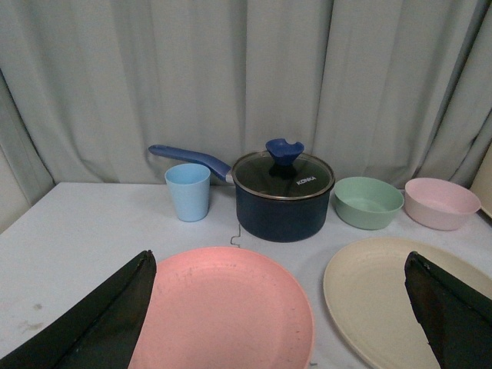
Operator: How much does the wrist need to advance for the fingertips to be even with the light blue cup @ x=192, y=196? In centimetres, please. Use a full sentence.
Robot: Counting only the direction the gripper points, the light blue cup @ x=192, y=196 is ahead of the jaw tips by 36 centimetres.
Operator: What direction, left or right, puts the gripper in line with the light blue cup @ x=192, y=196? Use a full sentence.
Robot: Relative to the end effector, the light blue cup @ x=192, y=196 falls on the left.
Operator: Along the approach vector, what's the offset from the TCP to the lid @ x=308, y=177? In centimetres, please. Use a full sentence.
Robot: Projected onto the approach axis, the distance from the fingertips to the lid @ x=308, y=177 comes to 36 centimetres.
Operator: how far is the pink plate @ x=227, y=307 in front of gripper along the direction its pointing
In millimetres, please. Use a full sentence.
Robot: Along the gripper's pointing direction, the pink plate @ x=227, y=307 lies ahead of the fingertips by 181 millimetres.
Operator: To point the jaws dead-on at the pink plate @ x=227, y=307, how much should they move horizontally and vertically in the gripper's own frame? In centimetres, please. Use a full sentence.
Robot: To line the gripper up with the pink plate @ x=227, y=307 in its own frame, it should move 3 centimetres to the left and 25 centimetres down.
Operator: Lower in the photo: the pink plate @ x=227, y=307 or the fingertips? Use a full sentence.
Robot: In the photo, the pink plate @ x=227, y=307 appears lower than the fingertips.
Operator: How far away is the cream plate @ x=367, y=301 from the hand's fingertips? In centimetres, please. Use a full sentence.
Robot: From the fingertips, the distance to the cream plate @ x=367, y=301 comes to 35 centimetres.
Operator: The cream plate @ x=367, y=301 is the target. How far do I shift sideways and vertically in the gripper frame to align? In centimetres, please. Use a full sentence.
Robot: The alignment correction needed for the cream plate @ x=367, y=301 in the gripper frame is 15 centimetres to the right and 25 centimetres down.
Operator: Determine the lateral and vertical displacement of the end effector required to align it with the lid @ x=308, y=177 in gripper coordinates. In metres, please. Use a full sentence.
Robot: In the gripper's frame, pointing the fingers straight at the lid @ x=308, y=177 calls for a shift of 0.09 metres to the right and 0.16 metres down.
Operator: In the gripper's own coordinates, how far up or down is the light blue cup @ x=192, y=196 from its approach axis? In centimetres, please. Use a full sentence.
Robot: The up/down move of the end effector in its own frame that lines it up with the light blue cup @ x=192, y=196 is 20 centimetres down.
